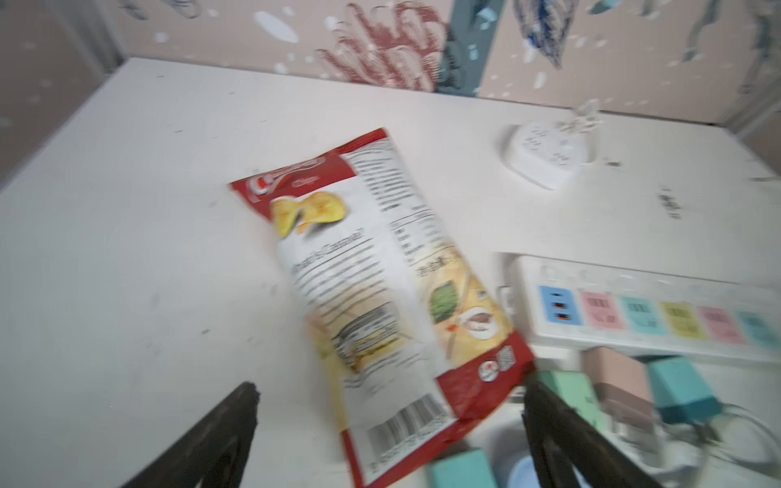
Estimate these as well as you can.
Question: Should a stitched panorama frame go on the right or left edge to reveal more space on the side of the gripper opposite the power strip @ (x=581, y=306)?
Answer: Left

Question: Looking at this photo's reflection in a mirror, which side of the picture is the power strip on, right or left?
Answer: Left

